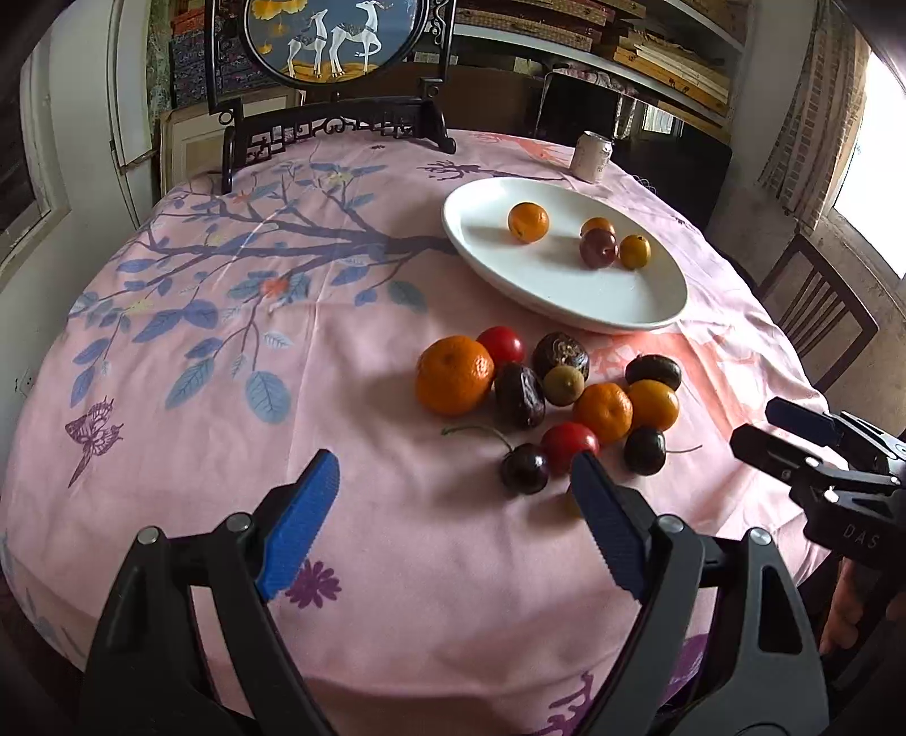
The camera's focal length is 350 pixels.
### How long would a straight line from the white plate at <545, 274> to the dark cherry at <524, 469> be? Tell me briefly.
Best guess: 194mm.

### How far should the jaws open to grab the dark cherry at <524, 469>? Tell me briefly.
I'd estimate 24mm.

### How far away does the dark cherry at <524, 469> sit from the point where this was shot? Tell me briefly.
I'd say 161mm.

